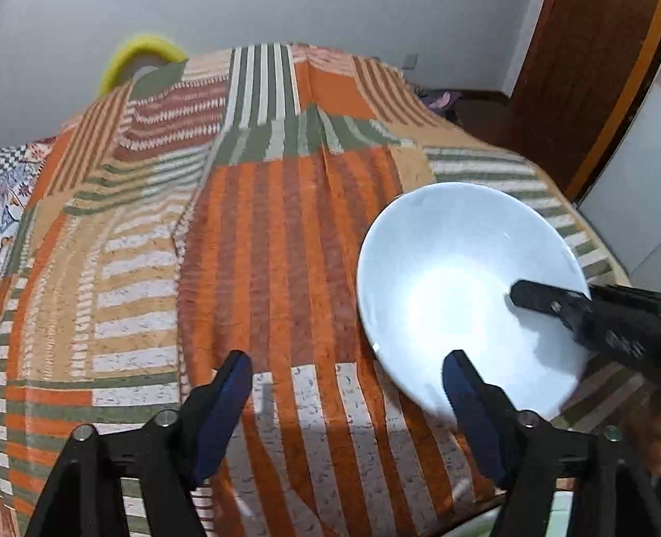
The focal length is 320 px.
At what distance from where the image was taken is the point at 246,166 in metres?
0.252

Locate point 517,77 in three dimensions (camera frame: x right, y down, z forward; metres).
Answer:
(1.203, -1.266, 1.533)

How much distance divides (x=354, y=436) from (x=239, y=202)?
176 mm

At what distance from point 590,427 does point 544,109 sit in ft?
6.701

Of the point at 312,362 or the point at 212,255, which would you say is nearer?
the point at 312,362

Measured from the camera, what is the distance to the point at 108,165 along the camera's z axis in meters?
0.311

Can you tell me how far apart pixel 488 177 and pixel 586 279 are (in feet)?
0.421

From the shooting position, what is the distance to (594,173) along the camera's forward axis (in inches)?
33.51

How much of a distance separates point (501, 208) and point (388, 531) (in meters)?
0.194

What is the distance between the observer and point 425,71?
1.446 meters

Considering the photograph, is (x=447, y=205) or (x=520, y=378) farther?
(x=447, y=205)

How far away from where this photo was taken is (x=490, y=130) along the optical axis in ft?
4.961

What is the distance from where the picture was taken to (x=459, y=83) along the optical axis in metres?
1.580

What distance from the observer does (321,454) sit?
137 millimetres

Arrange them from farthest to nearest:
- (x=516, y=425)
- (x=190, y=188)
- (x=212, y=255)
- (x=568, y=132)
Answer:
(x=568, y=132) → (x=190, y=188) → (x=212, y=255) → (x=516, y=425)

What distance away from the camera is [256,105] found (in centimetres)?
38.8

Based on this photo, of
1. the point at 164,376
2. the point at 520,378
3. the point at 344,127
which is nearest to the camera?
the point at 520,378

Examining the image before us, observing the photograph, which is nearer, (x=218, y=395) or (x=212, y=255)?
(x=218, y=395)

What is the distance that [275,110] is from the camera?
0.369 metres

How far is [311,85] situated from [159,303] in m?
0.368

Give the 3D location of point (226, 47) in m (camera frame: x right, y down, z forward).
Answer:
(-0.433, -0.889, 1.004)

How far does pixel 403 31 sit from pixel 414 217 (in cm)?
156.2

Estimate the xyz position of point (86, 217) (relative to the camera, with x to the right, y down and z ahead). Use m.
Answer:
(-0.264, -0.055, 0.264)
